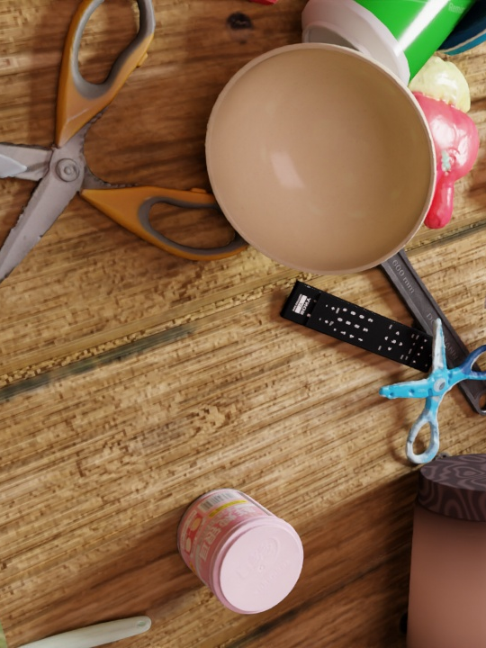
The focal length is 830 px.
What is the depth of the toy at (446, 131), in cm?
64.0
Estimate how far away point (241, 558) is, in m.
0.55
